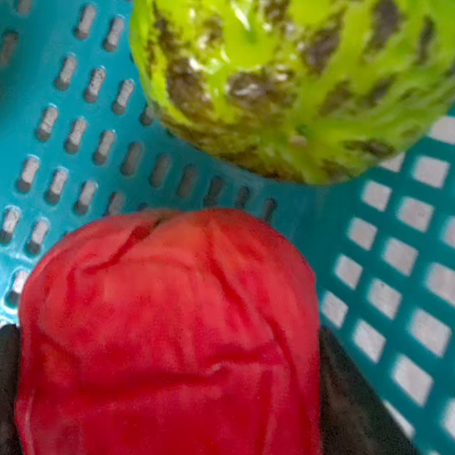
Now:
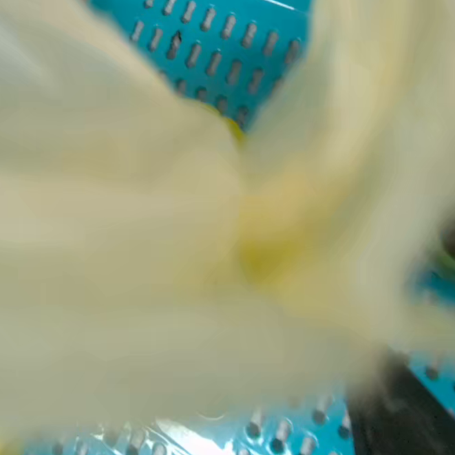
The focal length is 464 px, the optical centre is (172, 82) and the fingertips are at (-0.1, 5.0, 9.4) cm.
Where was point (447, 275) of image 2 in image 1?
[185, 137]
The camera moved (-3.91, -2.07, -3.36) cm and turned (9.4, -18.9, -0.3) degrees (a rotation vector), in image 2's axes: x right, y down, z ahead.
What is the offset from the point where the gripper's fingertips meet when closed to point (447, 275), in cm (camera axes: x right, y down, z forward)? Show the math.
Same point in image 1: (185, 137)
Lens distortion: small
With the camera's turn undone = (185, 137) rotated by (-9.4, 18.9, 0.3) degrees = (349, 224)
Parallax in x = 349 − 447 = -98 px
Pixels from centre = 349 − 172 = 177 px
Depth = (focal length × move right − pixels from centre × move ahead) / parallax = (464 × (-3.91) − 177 × (-3.36)) / (-98) = (-1814.24 − (-594.72)) / (-98) = -1219.52 / (-98) = 12.4 cm
Right of the camera ≈ 7.4 cm
Down from the camera ≈ 4.8 cm
Offset = (right, down, depth) − fingertips = (7.4, 4.8, 12.4) − (-0.1, 5.0, 9.4) = (7.5, -0.2, 3.0) cm
Would the fingertips close on that exact spot? no
